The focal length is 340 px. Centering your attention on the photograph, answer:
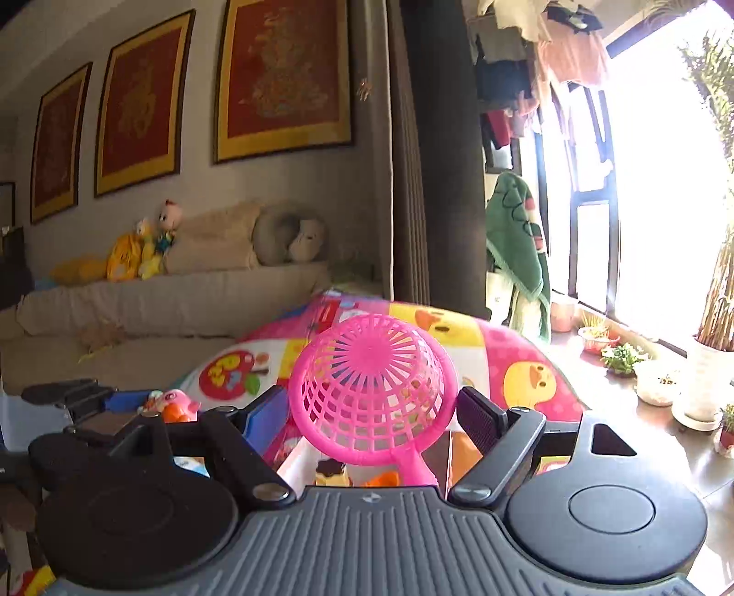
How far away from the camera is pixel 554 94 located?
174.5cm

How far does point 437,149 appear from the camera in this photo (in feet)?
3.460

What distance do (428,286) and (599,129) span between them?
93.34 inches

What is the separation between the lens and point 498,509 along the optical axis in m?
0.054

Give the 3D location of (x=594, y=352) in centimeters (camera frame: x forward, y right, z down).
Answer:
(206.5, 160.0, 30.5)

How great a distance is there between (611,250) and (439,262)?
2027 mm

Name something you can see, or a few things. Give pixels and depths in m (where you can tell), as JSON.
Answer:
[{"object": "yellow toy", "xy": [332, 473], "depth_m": 0.395}, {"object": "beige sofa", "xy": [175, 302], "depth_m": 1.356}, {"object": "pink mesh strainer", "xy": [372, 390]}, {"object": "green blanket", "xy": [518, 246], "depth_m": 1.443}, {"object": "mat", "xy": [523, 367], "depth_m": 0.636}]

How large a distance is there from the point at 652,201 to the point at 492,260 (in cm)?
150.8

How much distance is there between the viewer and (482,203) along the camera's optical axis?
117.1 centimetres

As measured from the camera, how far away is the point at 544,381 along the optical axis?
0.616 metres

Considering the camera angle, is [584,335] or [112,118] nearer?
[112,118]

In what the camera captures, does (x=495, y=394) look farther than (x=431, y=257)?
No

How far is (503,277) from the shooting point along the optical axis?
5.043 ft

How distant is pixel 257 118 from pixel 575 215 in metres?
2.880

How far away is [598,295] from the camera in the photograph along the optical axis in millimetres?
2523

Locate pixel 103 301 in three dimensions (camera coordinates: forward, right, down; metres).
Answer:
(1.389, -1.408, -0.044)

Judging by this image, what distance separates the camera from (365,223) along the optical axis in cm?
148.4

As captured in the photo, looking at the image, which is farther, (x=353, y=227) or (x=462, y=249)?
(x=353, y=227)
